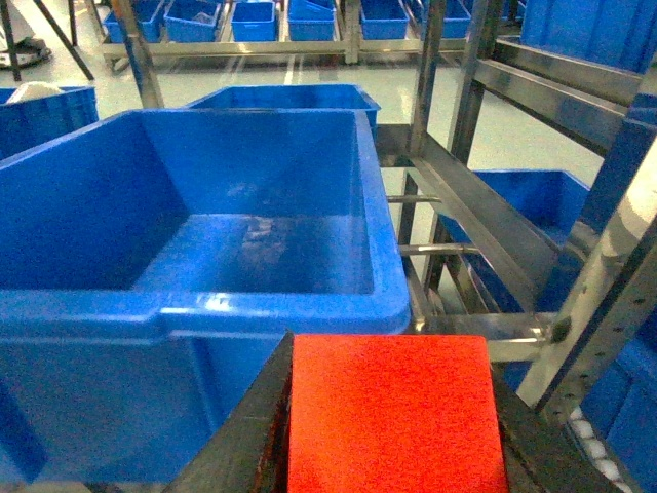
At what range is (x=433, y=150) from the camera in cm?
94.5

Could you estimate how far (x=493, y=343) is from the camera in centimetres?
44.0

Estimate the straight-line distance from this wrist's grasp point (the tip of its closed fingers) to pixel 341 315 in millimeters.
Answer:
81

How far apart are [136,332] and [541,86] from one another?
26.88 inches

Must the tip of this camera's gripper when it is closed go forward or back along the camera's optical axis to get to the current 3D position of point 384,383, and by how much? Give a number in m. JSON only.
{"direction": "back", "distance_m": 0.034}

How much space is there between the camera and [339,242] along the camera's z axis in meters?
0.599

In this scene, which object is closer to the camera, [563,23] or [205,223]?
[205,223]

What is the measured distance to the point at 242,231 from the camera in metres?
0.631

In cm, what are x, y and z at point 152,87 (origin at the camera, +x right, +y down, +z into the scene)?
(-42.8, -39.2, 94.1)

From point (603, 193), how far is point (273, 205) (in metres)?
0.451

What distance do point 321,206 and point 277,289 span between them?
0.654 ft

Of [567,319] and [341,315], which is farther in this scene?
[567,319]

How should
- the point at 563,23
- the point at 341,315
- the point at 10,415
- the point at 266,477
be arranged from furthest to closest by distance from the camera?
the point at 563,23 > the point at 10,415 > the point at 341,315 > the point at 266,477

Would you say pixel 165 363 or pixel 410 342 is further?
pixel 165 363

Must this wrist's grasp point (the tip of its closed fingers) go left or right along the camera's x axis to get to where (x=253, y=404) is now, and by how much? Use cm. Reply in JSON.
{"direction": "left", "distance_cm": 2.4}

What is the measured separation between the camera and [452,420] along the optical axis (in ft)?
0.215

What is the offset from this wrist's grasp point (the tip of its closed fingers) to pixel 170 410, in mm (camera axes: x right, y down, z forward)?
(-102, 61, 126)

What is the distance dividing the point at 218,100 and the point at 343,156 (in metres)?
0.399

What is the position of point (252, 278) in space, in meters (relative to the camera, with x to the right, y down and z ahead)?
(-0.110, 0.027, 0.527)

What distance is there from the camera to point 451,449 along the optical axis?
0.064m

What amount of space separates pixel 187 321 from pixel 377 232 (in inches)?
4.90

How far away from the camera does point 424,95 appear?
3.121 ft

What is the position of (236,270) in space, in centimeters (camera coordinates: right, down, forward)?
(-13.4, 1.7, 54.3)

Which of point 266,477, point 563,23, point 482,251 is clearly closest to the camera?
point 266,477

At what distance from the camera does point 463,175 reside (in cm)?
78.1

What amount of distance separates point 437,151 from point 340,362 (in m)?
0.916

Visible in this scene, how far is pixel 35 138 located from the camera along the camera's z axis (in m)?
0.793
